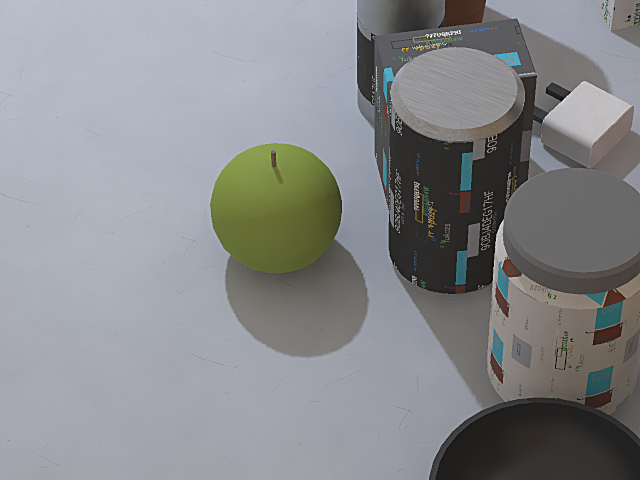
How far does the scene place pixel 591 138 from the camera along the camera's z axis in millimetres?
1062

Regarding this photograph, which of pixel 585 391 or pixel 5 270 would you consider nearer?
pixel 585 391

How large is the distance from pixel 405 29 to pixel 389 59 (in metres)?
0.042

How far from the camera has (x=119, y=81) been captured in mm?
1130

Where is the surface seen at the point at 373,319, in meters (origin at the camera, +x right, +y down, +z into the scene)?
(0.028, 0.041, 1.005)

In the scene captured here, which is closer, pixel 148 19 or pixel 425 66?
pixel 425 66

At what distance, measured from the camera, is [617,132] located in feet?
3.540

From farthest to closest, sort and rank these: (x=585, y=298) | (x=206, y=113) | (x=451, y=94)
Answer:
(x=206, y=113)
(x=451, y=94)
(x=585, y=298)

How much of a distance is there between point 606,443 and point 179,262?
0.254m

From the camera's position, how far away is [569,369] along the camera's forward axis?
917 mm

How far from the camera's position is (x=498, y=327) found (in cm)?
93.2

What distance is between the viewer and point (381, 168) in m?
1.063

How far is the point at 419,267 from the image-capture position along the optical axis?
1002 mm

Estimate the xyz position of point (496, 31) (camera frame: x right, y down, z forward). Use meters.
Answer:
(0.093, -0.110, 1.018)

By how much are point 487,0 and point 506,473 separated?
352mm

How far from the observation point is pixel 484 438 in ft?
3.042

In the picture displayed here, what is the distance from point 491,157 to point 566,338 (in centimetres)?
9.9
